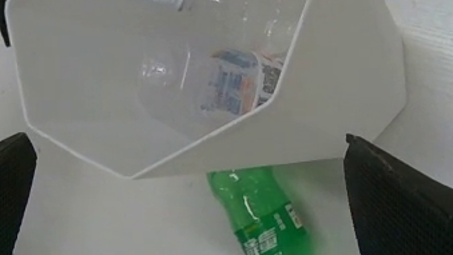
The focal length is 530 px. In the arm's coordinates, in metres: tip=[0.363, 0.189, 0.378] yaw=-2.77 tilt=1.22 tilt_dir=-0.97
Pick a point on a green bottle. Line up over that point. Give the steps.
Green bottle: at (273, 238)
Going straight down, the gripper lands at: (430, 203)
Gap right in the picture ≈ -0.123 m
Gap up in the picture ≈ -0.029 m
Picture right, in the arm's axes = (cos(yaw), sin(yaw)) = (cos(-2.77), sin(-2.77)) = (-0.932, -0.363)
Picture up, in the arm's axes = (-sin(yaw), cos(yaw)) = (0.363, -0.932)
Move = gap right * picture right + gap up * picture up = -0.123 * (-0.932, -0.363) + (-0.029) * (0.363, -0.932) = (0.104, 0.072) m
Target = tip + move = (0.363, 0.189) + (0.104, 0.072) = (0.467, 0.261) m
Length of the move = sqrt(0.104^2 + 0.072^2) = 0.126 m
Lined up to begin with (within 0.02 m)? 0.126 >= 0.02, so no
